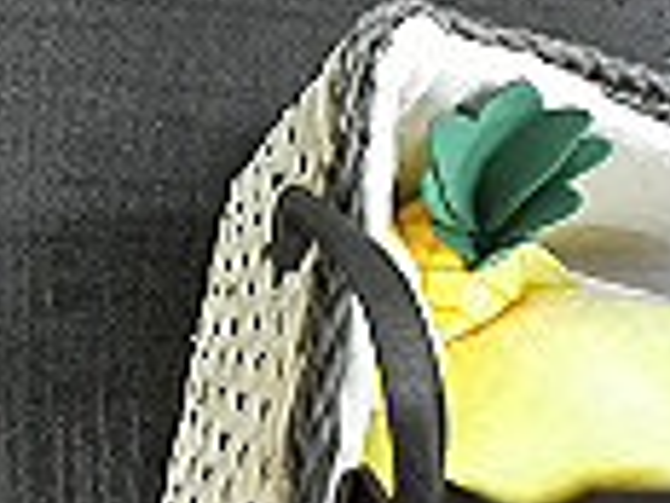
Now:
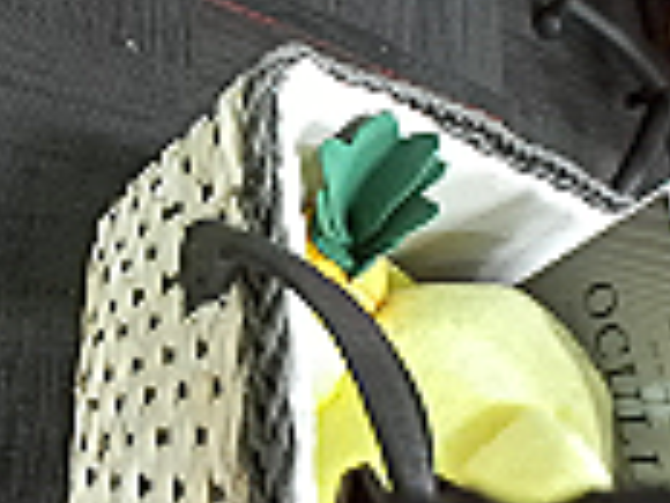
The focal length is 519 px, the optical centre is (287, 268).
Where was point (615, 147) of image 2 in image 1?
out of view
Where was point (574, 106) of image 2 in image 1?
out of view
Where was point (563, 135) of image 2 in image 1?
out of view
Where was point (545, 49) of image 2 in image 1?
out of view
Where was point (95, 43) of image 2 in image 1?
out of view
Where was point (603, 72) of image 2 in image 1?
out of view
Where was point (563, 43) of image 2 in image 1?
out of view
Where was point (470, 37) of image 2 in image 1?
out of view
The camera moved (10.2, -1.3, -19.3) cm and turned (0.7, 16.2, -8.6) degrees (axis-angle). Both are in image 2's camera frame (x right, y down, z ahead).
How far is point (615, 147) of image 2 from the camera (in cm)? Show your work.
Same point in image 1: out of view, so can't triangulate
Estimated depth: about 122.5 cm
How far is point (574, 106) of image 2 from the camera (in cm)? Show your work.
Same point in image 1: out of view, so can't triangulate
Estimated depth: about 113.4 cm
